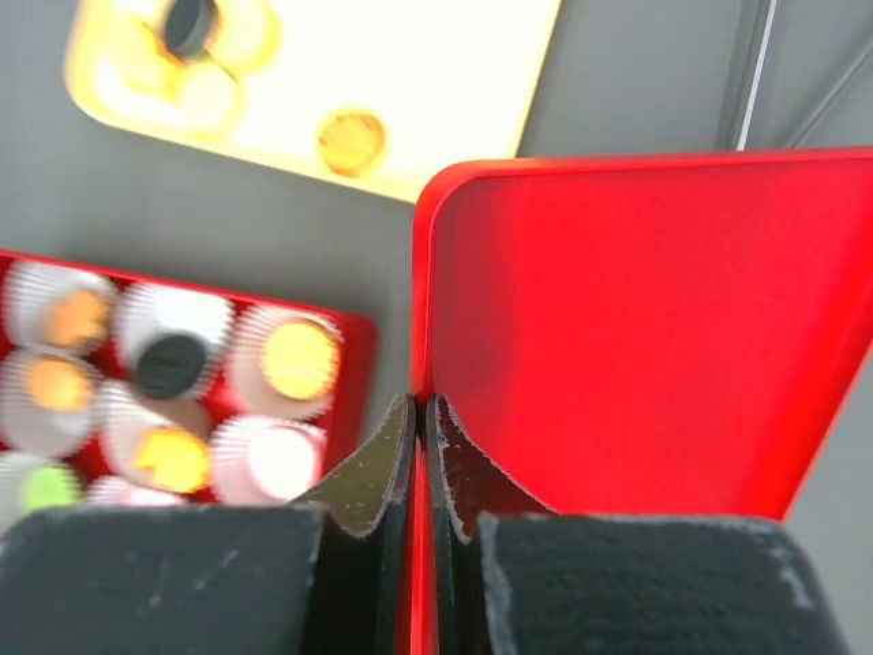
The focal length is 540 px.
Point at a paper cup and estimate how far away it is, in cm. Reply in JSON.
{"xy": [37, 381], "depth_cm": 36.0}
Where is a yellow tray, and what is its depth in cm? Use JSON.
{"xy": [444, 71], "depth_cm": 33.9}
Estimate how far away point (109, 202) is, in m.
0.38
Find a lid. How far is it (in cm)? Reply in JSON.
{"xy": [644, 328], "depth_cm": 15.7}
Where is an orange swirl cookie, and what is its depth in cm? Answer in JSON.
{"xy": [302, 354], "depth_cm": 33.7}
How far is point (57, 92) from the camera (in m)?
0.39
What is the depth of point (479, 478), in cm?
8.8
